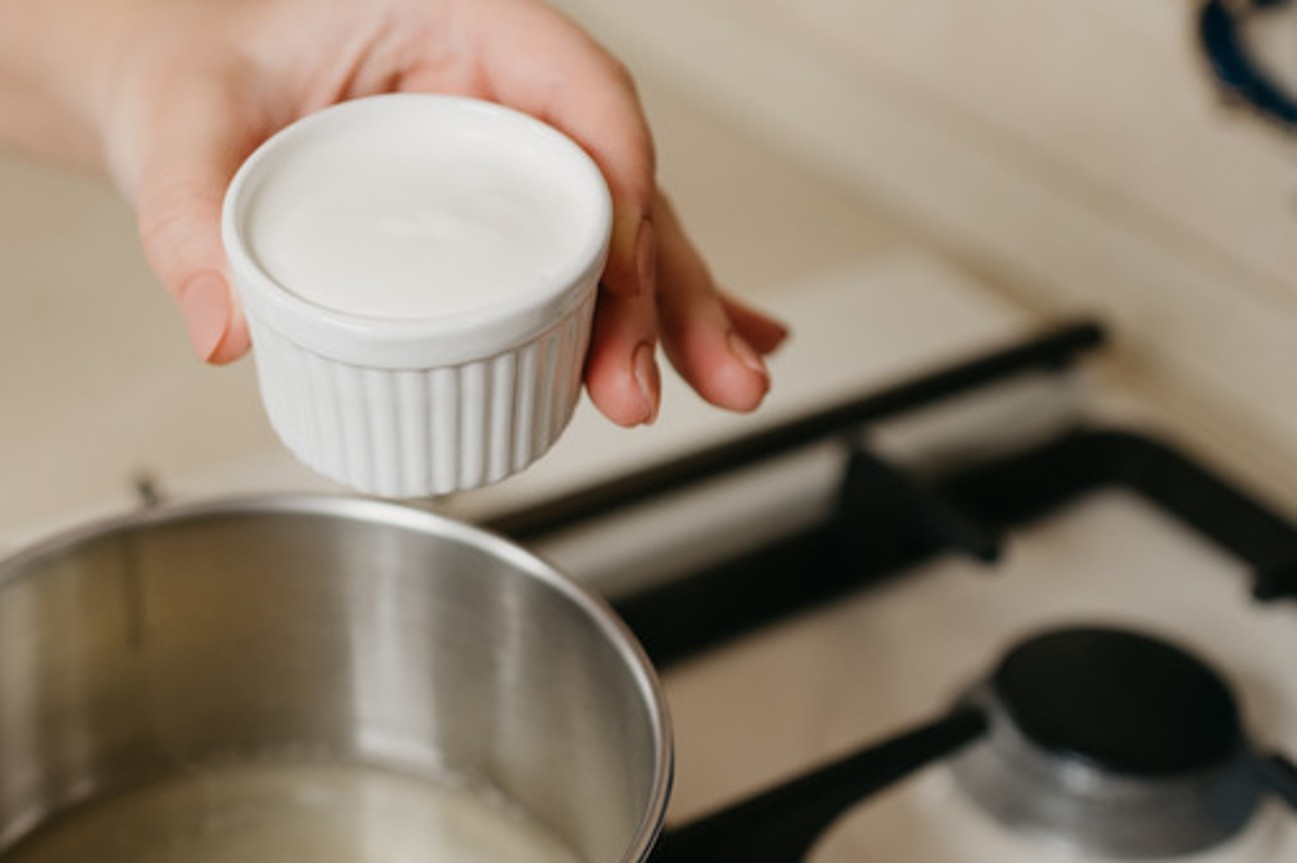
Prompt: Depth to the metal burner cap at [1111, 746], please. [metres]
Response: Approximately 0.643 metres.

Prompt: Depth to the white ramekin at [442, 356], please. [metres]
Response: Approximately 0.518 metres.

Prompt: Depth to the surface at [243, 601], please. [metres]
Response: Approximately 0.655 metres.

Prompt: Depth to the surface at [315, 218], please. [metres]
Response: Approximately 0.549 metres.

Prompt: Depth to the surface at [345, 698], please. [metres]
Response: Approximately 0.682 metres.

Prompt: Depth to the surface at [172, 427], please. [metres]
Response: Approximately 0.840 metres.

